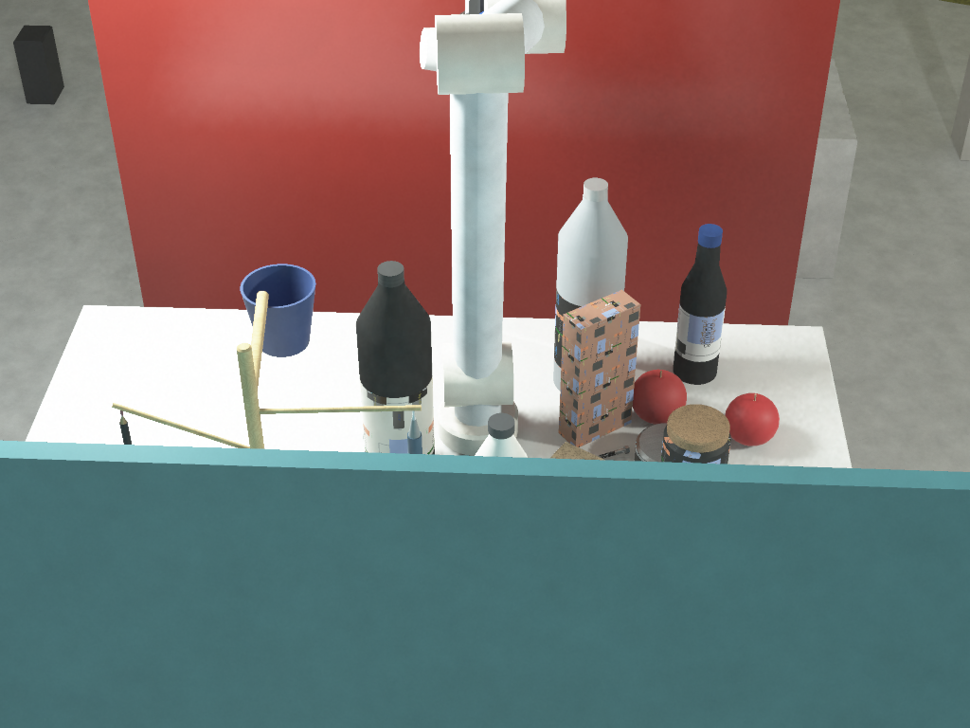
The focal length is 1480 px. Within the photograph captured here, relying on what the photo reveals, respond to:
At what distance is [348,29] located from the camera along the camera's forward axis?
2.170 meters

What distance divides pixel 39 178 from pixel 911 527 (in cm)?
329.0

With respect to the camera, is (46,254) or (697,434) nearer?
(697,434)

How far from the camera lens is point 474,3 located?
71.81 inches

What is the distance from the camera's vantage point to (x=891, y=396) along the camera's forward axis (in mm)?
3295

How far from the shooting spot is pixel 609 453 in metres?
1.892

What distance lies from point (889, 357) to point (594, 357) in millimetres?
1762

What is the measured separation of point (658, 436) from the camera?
187.5cm

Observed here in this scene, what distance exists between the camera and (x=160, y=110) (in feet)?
7.451

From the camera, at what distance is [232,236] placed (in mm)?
2413

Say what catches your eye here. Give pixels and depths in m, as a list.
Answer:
- box (598, 368): 1.844 m
- bottle (701, 312): 1.931 m

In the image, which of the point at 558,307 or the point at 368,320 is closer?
the point at 368,320

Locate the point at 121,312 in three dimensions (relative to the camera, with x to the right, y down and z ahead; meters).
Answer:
(-0.524, -0.074, 2.136)

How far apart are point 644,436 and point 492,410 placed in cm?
19.6

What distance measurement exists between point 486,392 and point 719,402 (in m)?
0.340

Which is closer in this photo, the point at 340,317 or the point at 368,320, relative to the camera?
the point at 368,320

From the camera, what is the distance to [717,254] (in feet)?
6.221

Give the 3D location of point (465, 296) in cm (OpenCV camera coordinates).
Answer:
(-2.3, -7.9, 173.2)
